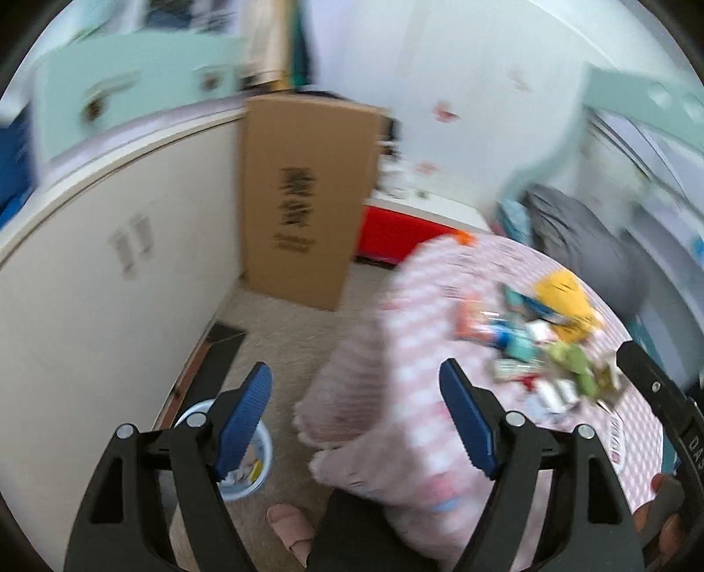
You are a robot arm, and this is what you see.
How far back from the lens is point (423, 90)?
roughly 106.8 centimeters

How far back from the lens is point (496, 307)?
roughly 29.7 centimeters

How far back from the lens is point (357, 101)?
roughly 115.2 centimeters

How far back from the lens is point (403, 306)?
roughly 26.4 centimeters

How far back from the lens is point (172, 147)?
roughly 45.8 centimeters

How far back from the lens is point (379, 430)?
roughly 20.0 centimeters

